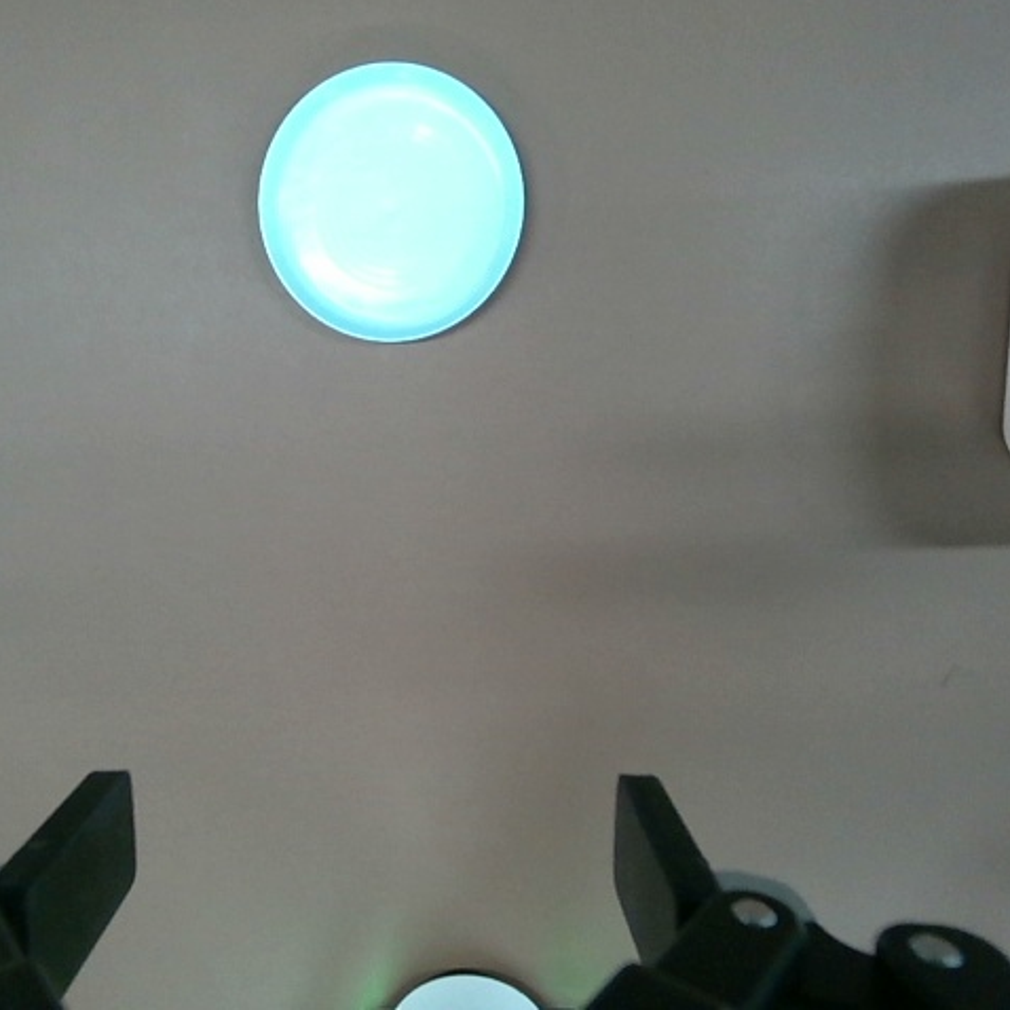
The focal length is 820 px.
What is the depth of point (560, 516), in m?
0.619
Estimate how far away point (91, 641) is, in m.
0.665
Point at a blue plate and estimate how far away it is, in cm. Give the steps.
Location: (391, 195)
Endpoints: (390, 64), (390, 341)
Span in pixels = 341 - 64 = 277 px
Physical span ≈ 18.5 cm
Depth = focal length × physical span / span in pixels = 820 × 18.5 / 277 = 54.8 cm
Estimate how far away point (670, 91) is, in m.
0.556
